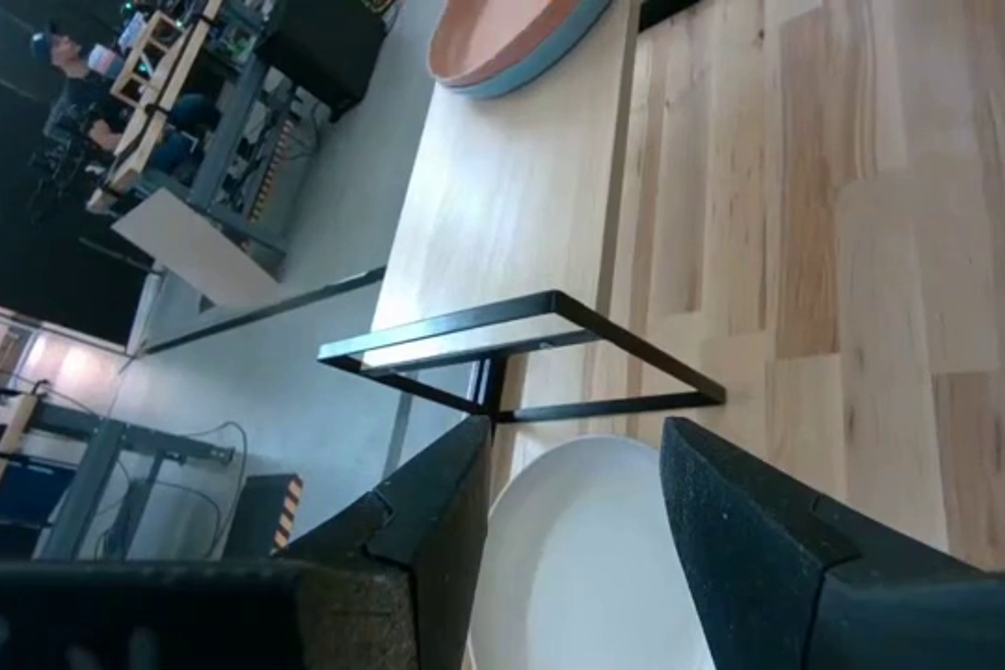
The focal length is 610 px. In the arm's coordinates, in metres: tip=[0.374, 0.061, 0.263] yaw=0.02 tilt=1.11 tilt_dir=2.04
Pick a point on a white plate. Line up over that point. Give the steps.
White plate: at (585, 605)
Where the gripper would land: (935, 621)
Error right in the image ≈ -0.197 m
Error up in the image ≈ 0.030 m
Image right, in the arm's axes = (cos(yaw), sin(yaw)) = (cos(0.02), sin(0.02)) = (1.000, 0.020)
Image up, in the arm's axes = (-sin(yaw), cos(yaw)) = (-0.020, 1.000)
Move = error right × image right + error up × image up = -0.197 × (1.000, 0.020) + 0.030 × (-0.020, 1.000) = (-0.198, 0.026) m
Goal = tip + move = (0.374, 0.061) + (-0.198, 0.026) = (0.176, 0.087) m
Distance to move = √((-0.198)² + 0.026²) = 0.200 m
Lined up before the move (within 0.02 m)? 0.200 ≥ 0.02, so no
